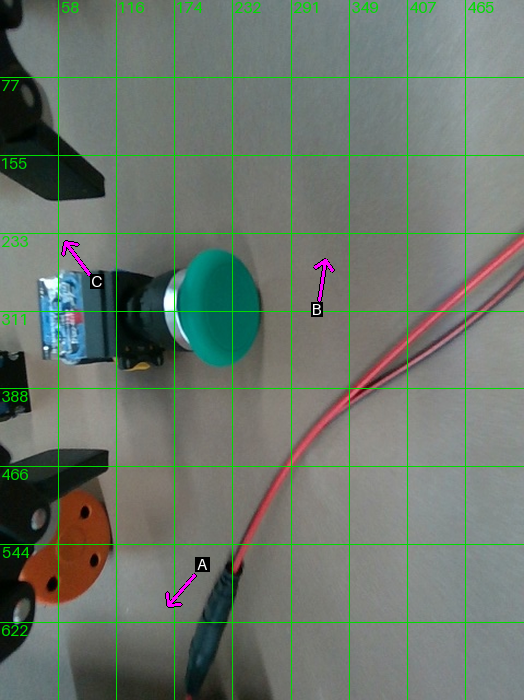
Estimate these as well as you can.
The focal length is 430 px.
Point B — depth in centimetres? 14.8
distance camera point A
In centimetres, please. 18.8
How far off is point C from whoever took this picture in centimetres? 20.5
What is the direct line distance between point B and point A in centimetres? 16.3
